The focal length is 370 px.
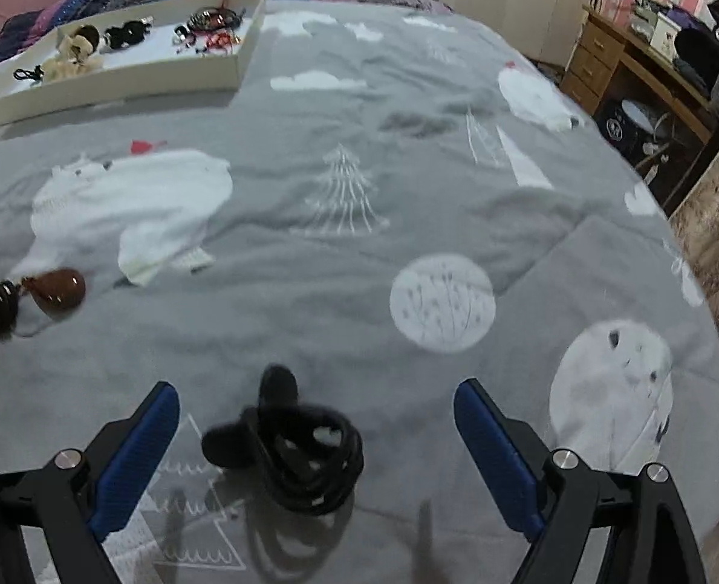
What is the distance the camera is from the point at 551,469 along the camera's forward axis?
0.071 m

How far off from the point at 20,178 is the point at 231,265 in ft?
0.678

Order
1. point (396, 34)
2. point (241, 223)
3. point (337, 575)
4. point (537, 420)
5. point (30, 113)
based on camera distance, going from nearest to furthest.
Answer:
point (337, 575), point (537, 420), point (241, 223), point (30, 113), point (396, 34)

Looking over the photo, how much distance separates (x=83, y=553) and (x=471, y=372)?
0.160 m

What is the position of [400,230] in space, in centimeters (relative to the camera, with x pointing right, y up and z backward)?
(2.3, 3.4, -20.4)

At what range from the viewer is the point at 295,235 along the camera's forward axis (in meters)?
0.191

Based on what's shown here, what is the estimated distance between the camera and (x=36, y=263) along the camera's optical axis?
0.155 meters

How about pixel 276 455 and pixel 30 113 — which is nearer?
pixel 276 455

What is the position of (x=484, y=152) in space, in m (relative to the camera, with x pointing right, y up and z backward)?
(0.097, 0.104, -0.258)

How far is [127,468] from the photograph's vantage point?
69mm

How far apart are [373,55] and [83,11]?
1.725 meters

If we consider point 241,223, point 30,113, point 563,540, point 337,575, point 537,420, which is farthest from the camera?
point 30,113

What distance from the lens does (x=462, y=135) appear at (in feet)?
0.871

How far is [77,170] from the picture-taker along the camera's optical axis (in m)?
0.196

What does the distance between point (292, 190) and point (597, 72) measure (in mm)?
2335

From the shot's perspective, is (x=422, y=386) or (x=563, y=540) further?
(x=422, y=386)

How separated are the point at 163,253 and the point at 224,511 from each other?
129mm

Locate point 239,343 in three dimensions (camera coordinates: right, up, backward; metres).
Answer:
(-0.052, -0.023, -0.157)

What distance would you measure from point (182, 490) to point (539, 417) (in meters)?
0.160

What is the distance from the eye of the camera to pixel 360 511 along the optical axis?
5.03 inches

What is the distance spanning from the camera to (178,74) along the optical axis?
9.32 inches

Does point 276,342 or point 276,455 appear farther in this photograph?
point 276,342

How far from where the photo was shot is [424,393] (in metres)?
0.157
